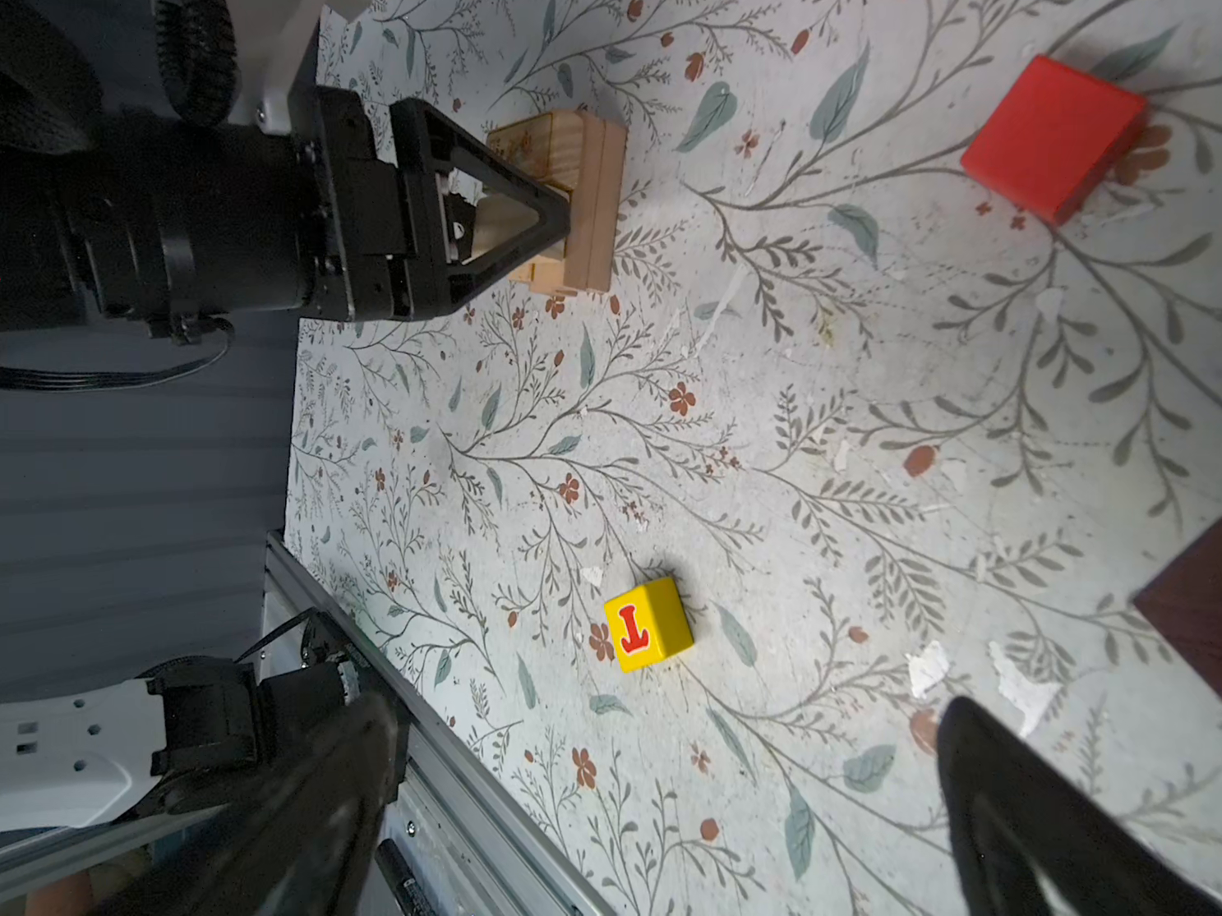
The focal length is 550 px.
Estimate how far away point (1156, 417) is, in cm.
14.1
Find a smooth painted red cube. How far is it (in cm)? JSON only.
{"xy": [1062, 126], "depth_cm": 14.3}
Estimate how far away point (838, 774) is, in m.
0.19
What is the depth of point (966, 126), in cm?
17.1
